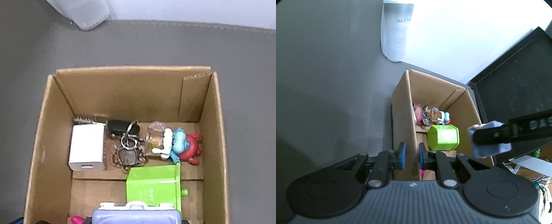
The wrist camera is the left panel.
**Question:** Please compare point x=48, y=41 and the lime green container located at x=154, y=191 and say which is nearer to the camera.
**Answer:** the lime green container located at x=154, y=191

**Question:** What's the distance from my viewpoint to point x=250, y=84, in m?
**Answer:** roughly 0.339 meters

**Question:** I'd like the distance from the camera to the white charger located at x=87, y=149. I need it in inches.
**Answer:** roughly 11.5 inches

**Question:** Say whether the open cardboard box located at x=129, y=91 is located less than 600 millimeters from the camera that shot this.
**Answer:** yes

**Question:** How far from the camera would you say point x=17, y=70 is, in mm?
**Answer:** roughly 295 millimeters

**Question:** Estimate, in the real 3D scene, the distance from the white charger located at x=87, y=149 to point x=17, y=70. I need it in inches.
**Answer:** roughly 4.7 inches

